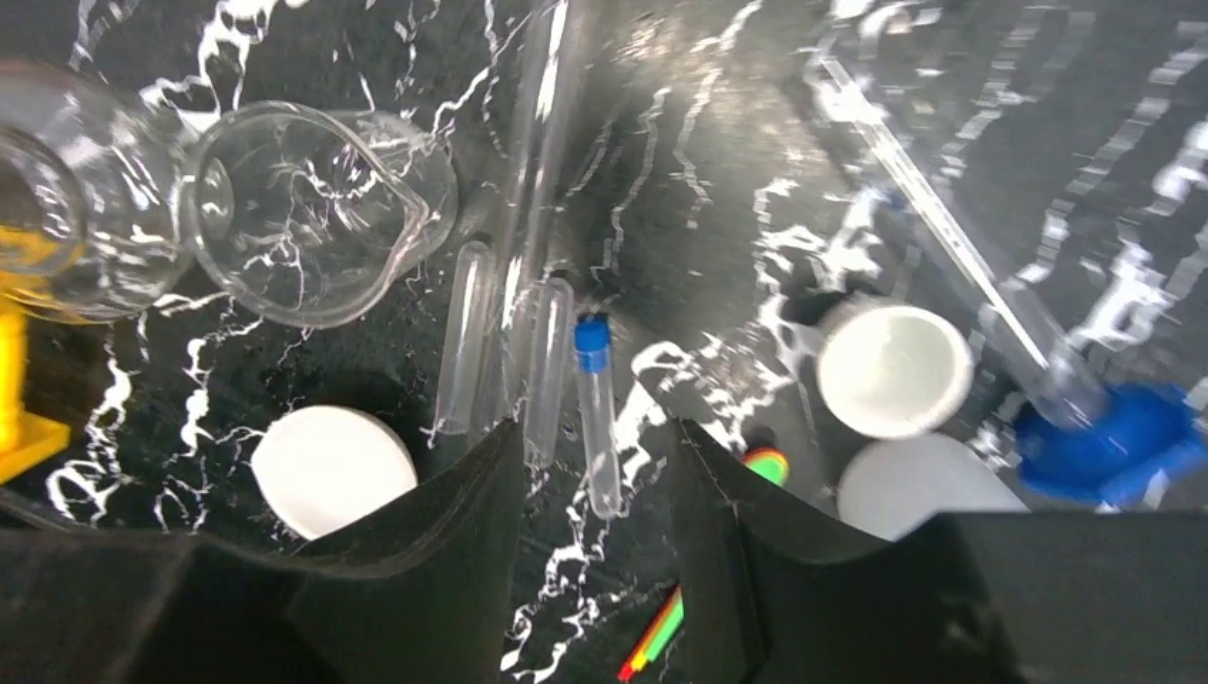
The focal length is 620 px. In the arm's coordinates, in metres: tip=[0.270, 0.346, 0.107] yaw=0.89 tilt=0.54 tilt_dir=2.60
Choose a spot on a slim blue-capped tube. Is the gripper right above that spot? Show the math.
Slim blue-capped tube: pixel (593, 341)
Spot straight below the gripper: (600, 318)
Offset right in the image ≈ -0.002 m
Offset up in the image ≈ -0.008 m
Image right, in the arm's axes = (cos(yaw), sin(yaw)) = (cos(0.89), sin(0.89)) = (0.629, 0.777)
Image up, in the arm's axes = (-sin(yaw), cos(yaw)) = (-0.777, 0.629)
Move = offset right × image right + offset up × image up = -0.002 × (0.629, 0.777) + (-0.008) × (-0.777, 0.629) = (0.005, -0.007) m
Target = tip + move = (0.270, 0.346) + (0.005, -0.007) = (0.275, 0.339) m
Length of the move = √(0.005² + (-0.007)²) = 0.009 m
Lined up (within 0.02 m)? 0.009 < 0.02, so yes
